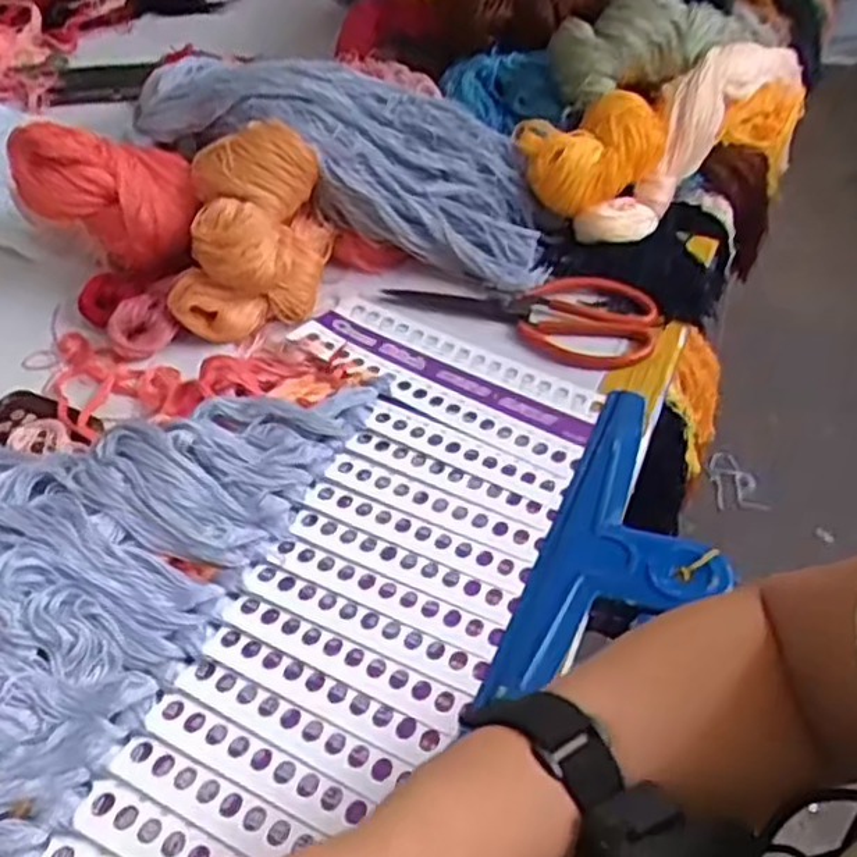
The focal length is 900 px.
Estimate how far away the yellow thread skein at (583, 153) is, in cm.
75.4
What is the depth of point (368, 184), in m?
0.685
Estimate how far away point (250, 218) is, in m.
0.618
